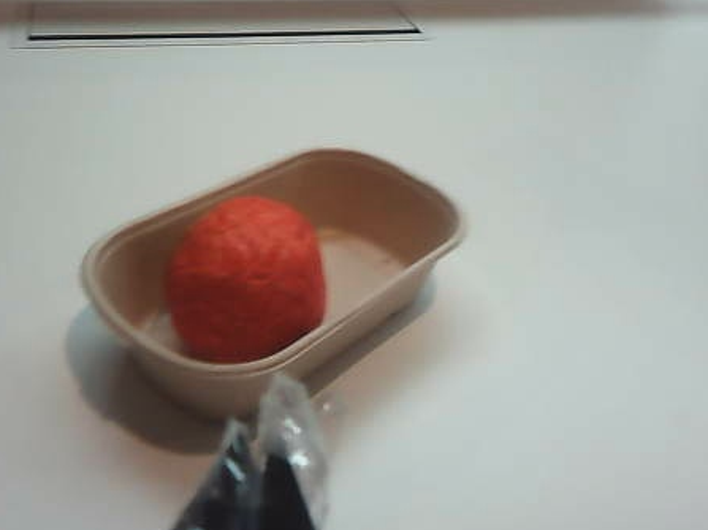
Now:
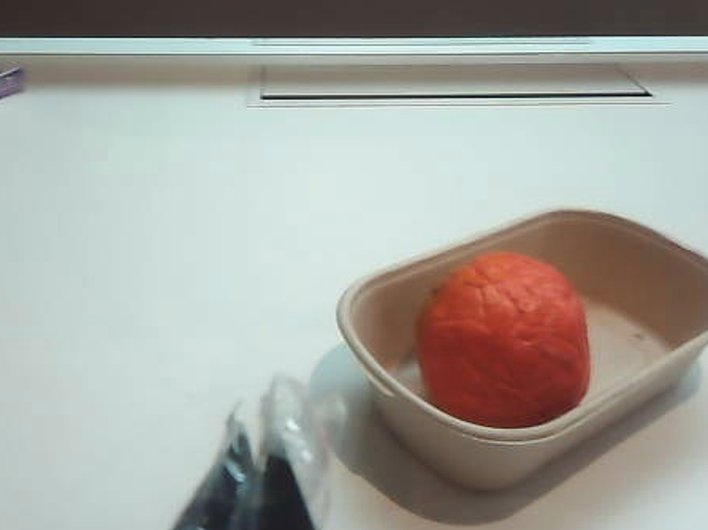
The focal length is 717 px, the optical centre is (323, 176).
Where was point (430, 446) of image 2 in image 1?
[174, 388]
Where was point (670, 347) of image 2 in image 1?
[401, 270]
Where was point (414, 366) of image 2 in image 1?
[172, 310]
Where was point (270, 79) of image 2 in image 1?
[39, 18]
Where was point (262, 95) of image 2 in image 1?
[29, 36]
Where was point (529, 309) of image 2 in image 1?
[263, 251]
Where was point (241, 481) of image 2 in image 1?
on the gripper
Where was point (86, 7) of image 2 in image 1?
out of view
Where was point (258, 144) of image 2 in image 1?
[22, 91]
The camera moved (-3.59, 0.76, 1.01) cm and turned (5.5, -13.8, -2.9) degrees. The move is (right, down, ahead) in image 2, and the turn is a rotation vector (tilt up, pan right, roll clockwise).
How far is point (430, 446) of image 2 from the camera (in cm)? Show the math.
Same point in image 1: (174, 388)
Lens distortion: small
With the camera's turn undone = (174, 388) rotated by (-5.5, 13.8, 2.9) degrees = (335, 456)
Parallax in x = 335 - 430 = -95 px
Pixels from centre = 335 - 323 = 12 px
Depth = (focal length * move right - pixels from centre * move ahead) / parallax = (717 * (-3.59) - 12 * 1.01) / (-95) = (-2574.03 - 12.12) / (-95) = -2586.15 / (-95) = 27.2 cm
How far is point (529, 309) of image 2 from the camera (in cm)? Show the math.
Same point in image 1: (263, 251)
Lens distortion: small
With the camera's turn undone = (263, 251) rotated by (-5.5, 13.8, 2.9) degrees = (432, 324)
Parallax in x = 432 - 529 = -97 px
Pixels from centre = 432 - 323 = 109 px
Depth = (focal length * move right - pixels from centre * move ahead) / parallax = (717 * (-3.59) - 109 * 1.01) / (-97) = (-2574.03 - 110.09) / (-97) = -2684.12 / (-97) = 27.7 cm
